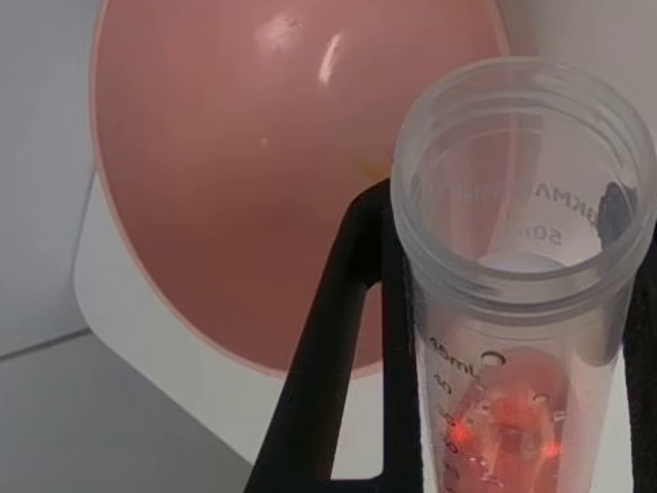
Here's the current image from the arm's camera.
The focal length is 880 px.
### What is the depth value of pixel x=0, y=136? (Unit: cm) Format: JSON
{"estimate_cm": 35.6}

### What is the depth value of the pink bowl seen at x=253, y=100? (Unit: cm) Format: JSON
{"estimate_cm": 31.2}

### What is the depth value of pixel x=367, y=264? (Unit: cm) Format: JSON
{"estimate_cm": 11.8}

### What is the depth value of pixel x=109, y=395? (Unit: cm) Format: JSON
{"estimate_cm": 50.1}

